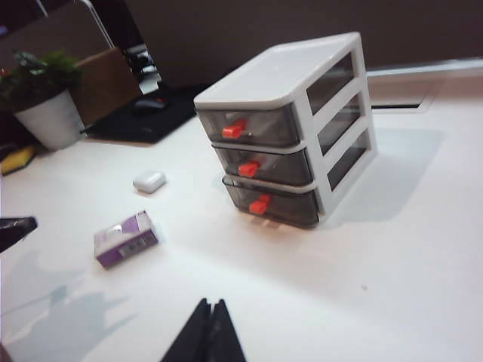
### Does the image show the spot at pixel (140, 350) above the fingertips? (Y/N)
N.

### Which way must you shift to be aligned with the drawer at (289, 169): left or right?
Right, as far as I can tell.

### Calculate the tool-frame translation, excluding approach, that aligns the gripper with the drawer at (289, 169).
Move 0.049m to the right and 0.093m down.

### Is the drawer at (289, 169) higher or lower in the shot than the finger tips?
In the shot, the drawer at (289, 169) appears higher than the finger tips.

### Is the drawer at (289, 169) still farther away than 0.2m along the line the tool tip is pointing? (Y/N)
Y

